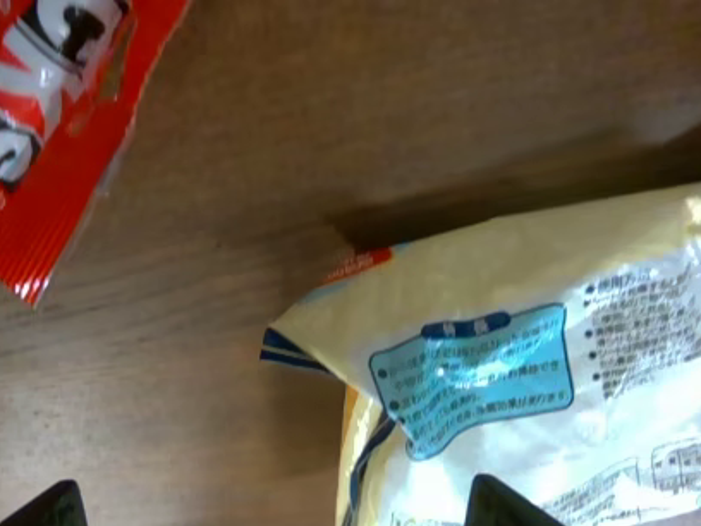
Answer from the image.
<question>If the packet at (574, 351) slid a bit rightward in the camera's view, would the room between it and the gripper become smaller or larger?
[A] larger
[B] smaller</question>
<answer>[A]</answer>
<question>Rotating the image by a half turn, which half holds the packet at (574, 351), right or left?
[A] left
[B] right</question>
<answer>[A]</answer>
